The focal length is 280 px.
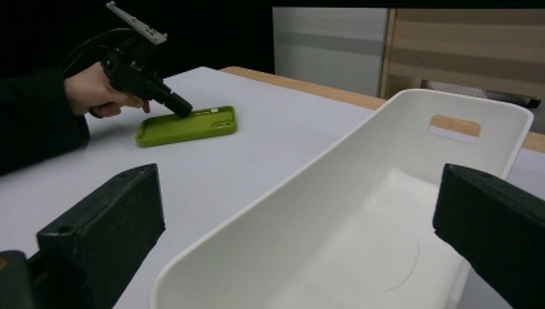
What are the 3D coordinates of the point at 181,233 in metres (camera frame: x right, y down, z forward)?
(-0.084, 0.074, 0.260)

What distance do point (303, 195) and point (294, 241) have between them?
37mm

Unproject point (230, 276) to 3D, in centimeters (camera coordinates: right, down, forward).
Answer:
(-2.3, 6.8, 15.4)

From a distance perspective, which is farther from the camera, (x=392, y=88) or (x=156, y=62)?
(x=392, y=88)

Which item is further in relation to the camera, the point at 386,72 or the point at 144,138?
the point at 386,72

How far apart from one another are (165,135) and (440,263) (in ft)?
1.238

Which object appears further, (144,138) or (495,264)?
(144,138)

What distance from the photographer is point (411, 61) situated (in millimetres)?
1375

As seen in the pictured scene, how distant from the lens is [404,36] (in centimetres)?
134.3

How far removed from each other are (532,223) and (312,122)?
1.220 feet

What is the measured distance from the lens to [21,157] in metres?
0.377

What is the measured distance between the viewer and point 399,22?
1.329 metres

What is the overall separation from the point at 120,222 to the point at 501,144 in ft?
0.938

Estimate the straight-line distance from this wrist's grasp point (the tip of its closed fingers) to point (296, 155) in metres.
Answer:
0.247

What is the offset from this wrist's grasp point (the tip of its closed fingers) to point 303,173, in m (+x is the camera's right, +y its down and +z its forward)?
(0.011, 0.005, 0.062)

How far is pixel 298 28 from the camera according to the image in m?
1.609

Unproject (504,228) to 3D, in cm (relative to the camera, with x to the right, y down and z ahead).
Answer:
(5.7, 1.8, 6.8)

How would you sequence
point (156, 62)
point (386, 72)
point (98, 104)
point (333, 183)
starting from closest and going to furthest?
point (333, 183) → point (98, 104) → point (156, 62) → point (386, 72)

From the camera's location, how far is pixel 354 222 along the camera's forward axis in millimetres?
253

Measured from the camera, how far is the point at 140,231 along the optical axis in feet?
0.254

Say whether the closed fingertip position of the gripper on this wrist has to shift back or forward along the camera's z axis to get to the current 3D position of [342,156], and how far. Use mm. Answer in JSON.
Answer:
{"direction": "forward", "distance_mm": 95}

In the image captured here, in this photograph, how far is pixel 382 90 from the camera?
4.926 feet

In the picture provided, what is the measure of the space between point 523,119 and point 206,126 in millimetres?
370

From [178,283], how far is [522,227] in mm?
126

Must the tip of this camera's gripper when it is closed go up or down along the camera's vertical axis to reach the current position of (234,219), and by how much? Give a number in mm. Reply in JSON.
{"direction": "down", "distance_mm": 27}

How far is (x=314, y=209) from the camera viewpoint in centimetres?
20.2

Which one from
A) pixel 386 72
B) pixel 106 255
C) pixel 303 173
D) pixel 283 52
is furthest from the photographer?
pixel 283 52
